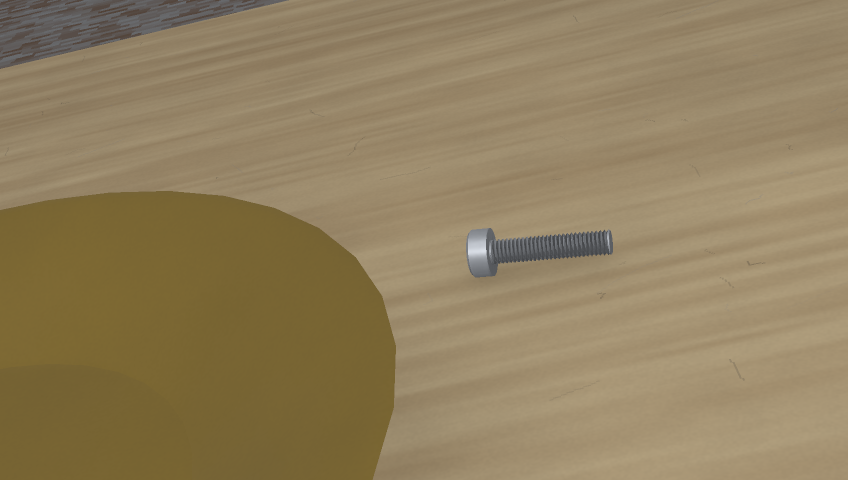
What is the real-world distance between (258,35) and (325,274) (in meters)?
0.198

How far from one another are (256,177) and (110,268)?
62 mm

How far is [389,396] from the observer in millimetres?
182

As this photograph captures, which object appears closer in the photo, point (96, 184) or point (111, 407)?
point (111, 407)

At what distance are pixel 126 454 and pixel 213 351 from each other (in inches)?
0.97

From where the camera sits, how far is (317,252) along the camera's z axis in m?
0.226

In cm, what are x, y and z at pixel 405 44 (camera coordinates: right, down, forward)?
(-0.5, -5.8, 36.4)

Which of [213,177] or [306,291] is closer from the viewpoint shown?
[306,291]

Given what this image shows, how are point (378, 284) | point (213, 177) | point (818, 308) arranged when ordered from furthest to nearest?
point (213, 177), point (378, 284), point (818, 308)

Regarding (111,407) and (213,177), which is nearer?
(111,407)

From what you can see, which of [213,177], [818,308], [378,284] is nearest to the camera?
[818,308]

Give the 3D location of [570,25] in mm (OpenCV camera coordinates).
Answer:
(41, -60, 347)

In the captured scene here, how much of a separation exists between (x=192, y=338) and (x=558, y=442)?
0.075 metres

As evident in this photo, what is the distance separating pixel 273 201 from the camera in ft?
0.966

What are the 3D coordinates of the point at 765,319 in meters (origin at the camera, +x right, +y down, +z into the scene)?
(0.059, 0.014, 0.212)

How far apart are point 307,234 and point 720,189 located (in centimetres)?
8.6

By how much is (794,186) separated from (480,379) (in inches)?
3.14

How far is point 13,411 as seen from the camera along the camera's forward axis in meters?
0.234

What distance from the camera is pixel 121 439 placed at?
21.8cm

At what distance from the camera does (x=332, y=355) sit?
202 millimetres

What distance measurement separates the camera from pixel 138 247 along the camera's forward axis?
0.255m

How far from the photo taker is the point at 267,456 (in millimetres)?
193

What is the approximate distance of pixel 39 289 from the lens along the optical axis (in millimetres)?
257
